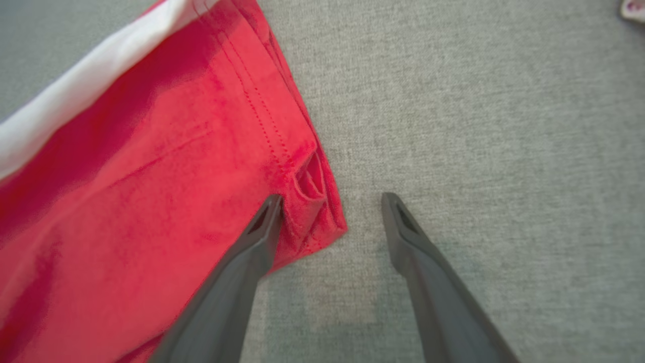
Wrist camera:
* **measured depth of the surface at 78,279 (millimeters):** 114
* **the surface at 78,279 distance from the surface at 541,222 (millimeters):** 200
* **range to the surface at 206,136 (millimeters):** 117
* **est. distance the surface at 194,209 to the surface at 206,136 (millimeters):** 35
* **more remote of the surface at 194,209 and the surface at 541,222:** surface at 194,209
